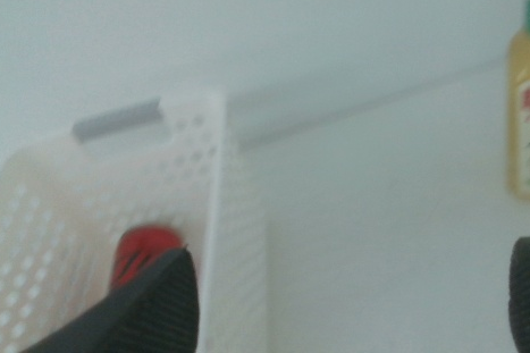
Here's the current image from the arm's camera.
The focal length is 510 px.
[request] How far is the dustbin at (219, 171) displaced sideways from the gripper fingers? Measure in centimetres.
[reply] 8.1 centimetres left
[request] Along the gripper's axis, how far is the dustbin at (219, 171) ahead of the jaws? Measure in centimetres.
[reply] 20.7 centimetres
